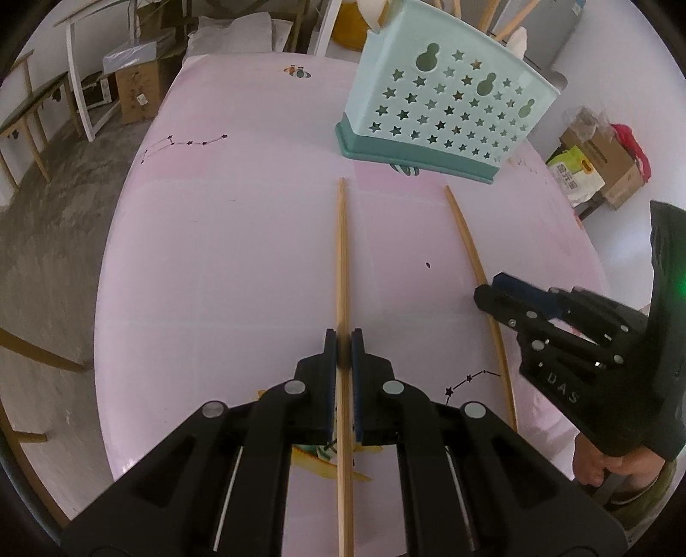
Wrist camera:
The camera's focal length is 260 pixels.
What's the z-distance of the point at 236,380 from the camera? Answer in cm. ~10.8 cm.
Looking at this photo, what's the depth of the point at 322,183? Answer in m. ~0.181 m.
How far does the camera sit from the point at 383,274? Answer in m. ~0.158 m.
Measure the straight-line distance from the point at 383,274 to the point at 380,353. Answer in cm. ~4.8 cm.
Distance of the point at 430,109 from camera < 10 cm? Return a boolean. False
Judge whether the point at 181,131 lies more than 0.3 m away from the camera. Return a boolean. False
